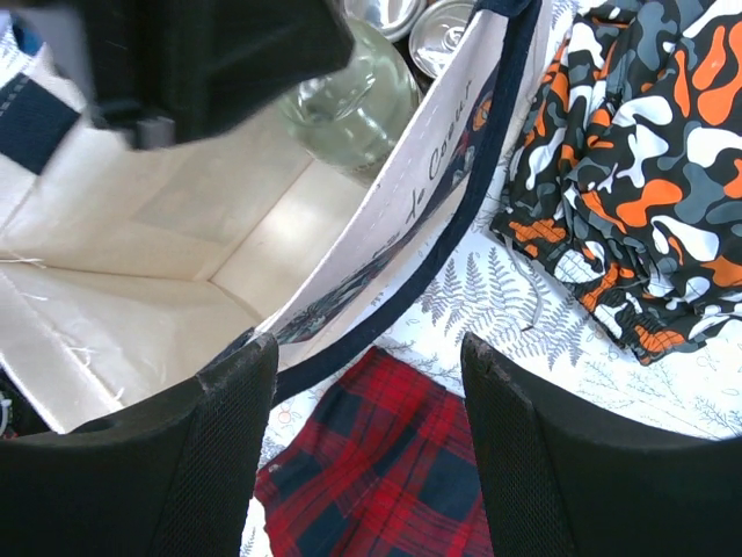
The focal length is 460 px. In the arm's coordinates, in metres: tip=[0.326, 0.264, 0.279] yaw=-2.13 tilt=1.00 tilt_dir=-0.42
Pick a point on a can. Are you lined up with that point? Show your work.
Can: pixel (438, 29)
Going straight down, the gripper lands at: (438, 338)
Gap right in the picture ≈ 0.018 m
Gap up in the picture ≈ 0.185 m
Picture right, in the arm's axes = (cos(yaw), sin(yaw)) = (cos(-2.13), sin(-2.13)) = (-0.531, -0.848)
Picture up, in the arm's axes = (-sin(yaw), cos(yaw)) = (0.848, -0.531)
Move = gap right × picture right + gap up × picture up = 0.018 × (-0.531, -0.848) + 0.185 × (0.848, -0.531) = (0.147, -0.113) m
Target = tip + move = (0.326, 0.264) + (0.147, -0.113) = (0.473, 0.151) m
Distance to move = √(0.147² + (-0.113)²) = 0.185 m
Lined up (within 0.02 m)? 0.185 ≥ 0.02, so no
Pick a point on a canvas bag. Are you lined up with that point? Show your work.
Canvas bag: pixel (114, 316)
Going straight down, the gripper lands at: (438, 338)
Gap right in the picture ≈ -0.164 m
Gap up in the picture ≈ 0.014 m
Picture right, in the arm's axes = (cos(yaw), sin(yaw)) = (cos(-2.13), sin(-2.13)) = (-0.531, -0.848)
Picture up, in the arm's axes = (-sin(yaw), cos(yaw)) = (0.848, -0.531)
Move = gap right × picture right + gap up × picture up = -0.164 × (-0.531, -0.848) + 0.014 × (0.848, -0.531) = (0.099, 0.132) m
Target = tip + move = (0.326, 0.264) + (0.099, 0.132) = (0.425, 0.396) m
Distance to move = √(0.099² + 0.132²) = 0.165 m
Lined up (within 0.02 m)? 0.165 ≥ 0.02, so no
